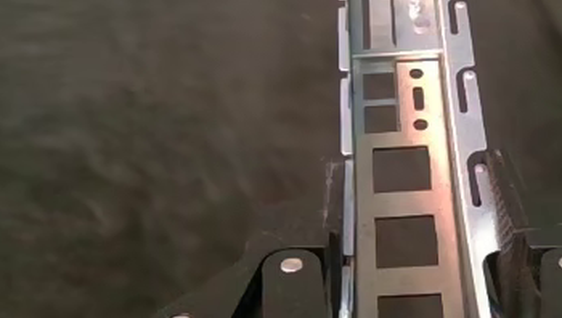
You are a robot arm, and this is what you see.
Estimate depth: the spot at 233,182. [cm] I'd say 24.3 cm.
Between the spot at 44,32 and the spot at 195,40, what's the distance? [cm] Close to 5.2 cm.
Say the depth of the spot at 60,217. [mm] 217 mm from the camera.
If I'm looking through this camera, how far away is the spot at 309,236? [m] About 0.131 m.
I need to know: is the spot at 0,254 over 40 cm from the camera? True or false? False.
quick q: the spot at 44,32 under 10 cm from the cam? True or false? False.
